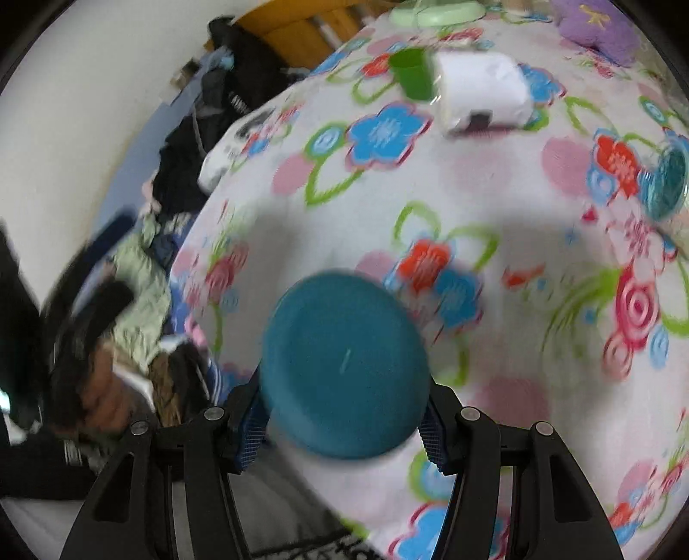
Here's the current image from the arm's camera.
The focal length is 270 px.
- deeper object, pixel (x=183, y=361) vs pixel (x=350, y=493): pixel (x=183, y=361)
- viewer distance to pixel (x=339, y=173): 0.23 m
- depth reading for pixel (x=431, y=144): 0.19 m
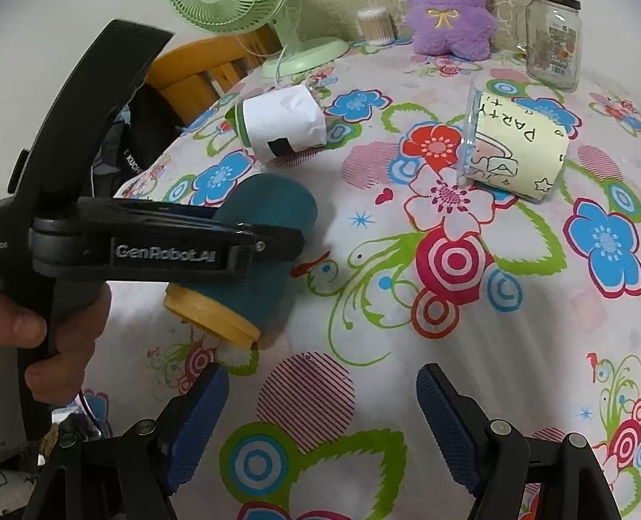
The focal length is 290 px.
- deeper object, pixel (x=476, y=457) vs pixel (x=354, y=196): pixel (x=354, y=196)
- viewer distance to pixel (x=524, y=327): 0.13 m
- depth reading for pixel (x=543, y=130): 0.13 m
